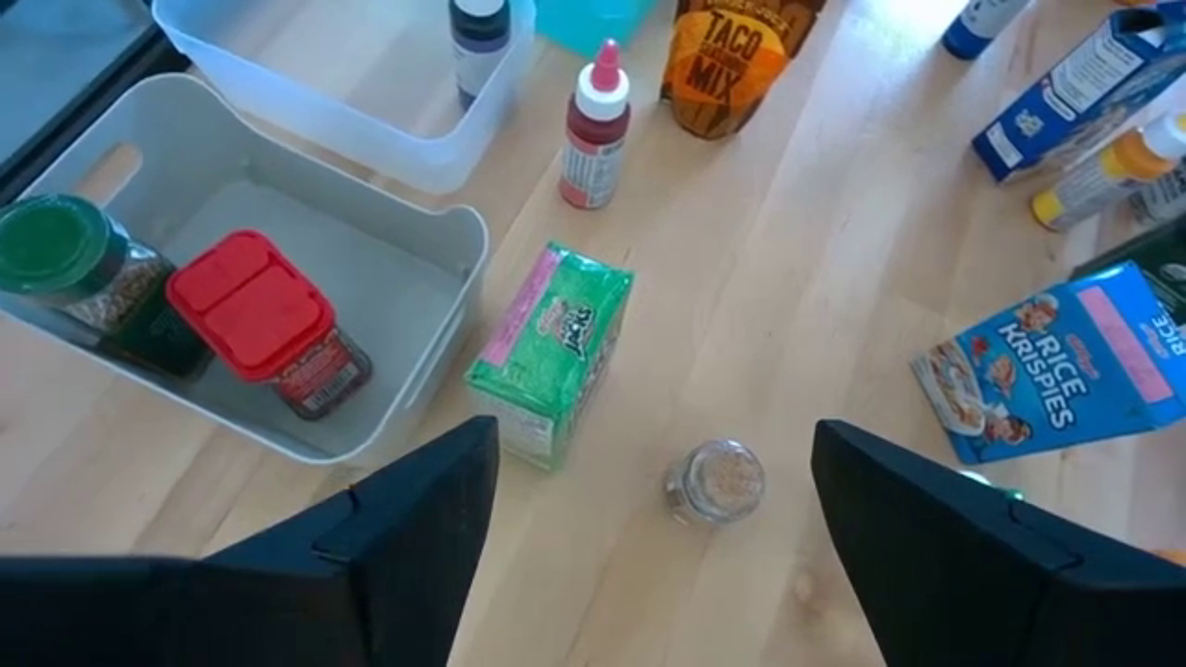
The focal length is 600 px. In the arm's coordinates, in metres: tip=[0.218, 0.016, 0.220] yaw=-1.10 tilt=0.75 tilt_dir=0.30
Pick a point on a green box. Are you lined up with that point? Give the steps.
Green box: at (538, 369)
Going straight down, the gripper lands at: (554, 537)
Gap right in the picture ~ -0.017 m
Gap up in the picture ~ 0.051 m
Picture right, in the arm's axes = (cos(yaw), sin(yaw)) = (cos(-1.10), sin(-1.10)) = (0.454, -0.891)
Picture up, in the arm's axes = (-sin(yaw), cos(yaw)) = (0.891, 0.454)
Move = gap right * picture right + gap up * picture up = -0.017 * (0.454, -0.891) + 0.051 * (0.891, 0.454) = (0.038, 0.038) m
Goal = tip + move = (0.218, 0.016) + (0.038, 0.038) = (0.256, 0.054) m
Length of the move = sqrt(0.038**2 + 0.038**2) = 0.054 m
Lined up (within 0.02 m)? 0.054 >= 0.02, so no
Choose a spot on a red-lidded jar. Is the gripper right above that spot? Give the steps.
Red-lidded jar: at (249, 302)
Going straight down, the gripper lands at: (554, 537)
Gap right in the picture ~ -0.140 m
Gap up in the picture ~ 0.088 m
Picture right, in the arm's axes = (cos(yaw), sin(yaw)) = (cos(-1.10), sin(-1.10)) = (0.454, -0.891)
Picture up, in the arm's axes = (-sin(yaw), cos(yaw)) = (0.891, 0.454)
Move = gap right * picture right + gap up * picture up = -0.140 * (0.454, -0.891) + 0.088 * (0.891, 0.454) = (0.015, 0.165) m
Goal = tip + move = (0.218, 0.016) + (0.015, 0.165) = (0.233, 0.181) m
Length of the move = sqrt(0.015**2 + 0.165**2) = 0.166 m
Lined up (within 0.02 m)? 0.166 >= 0.02, so no
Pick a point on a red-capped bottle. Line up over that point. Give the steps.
Red-capped bottle: at (599, 104)
Going straight down, the gripper lands at: (554, 537)
Gap right in the picture ~ 0.010 m
Gap up in the picture ~ 0.205 m
Picture right, in the arm's axes = (cos(yaw), sin(yaw)) = (cos(-1.10), sin(-1.10)) = (0.454, -0.891)
Picture up, in the arm's axes = (-sin(yaw), cos(yaw)) = (0.891, 0.454)
Move = gap right * picture right + gap up * picture up = 0.010 * (0.454, -0.891) + 0.205 * (0.891, 0.454) = (0.187, 0.084) m
Goal = tip + move = (0.218, 0.016) + (0.187, 0.084) = (0.405, 0.100) m
Length of the move = sqrt(0.187**2 + 0.084**2) = 0.205 m
Lined up to begin with (within 0.02 m)? 0.205 >= 0.02, so no
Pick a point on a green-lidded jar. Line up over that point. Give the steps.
Green-lidded jar: at (76, 265)
Going straight down, the gripper lands at: (554, 537)
Gap right in the picture ~ -0.194 m
Gap up in the picture ~ 0.089 m
Picture right, in the arm's axes = (cos(yaw), sin(yaw)) = (cos(-1.10), sin(-1.10)) = (0.454, -0.891)
Picture up, in the arm's axes = (-sin(yaw), cos(yaw)) = (0.891, 0.454)
Move = gap right * picture right + gap up * picture up = -0.194 * (0.454, -0.891) + 0.089 * (0.891, 0.454) = (-0.009, 0.213) m
Goal = tip + move = (0.218, 0.016) + (-0.009, 0.213) = (0.209, 0.229) m
Length of the move = sqrt((-0.009)**2 + 0.213**2) = 0.213 m
Lined up to begin with (within 0.02 m)? 0.213 >= 0.02, so no
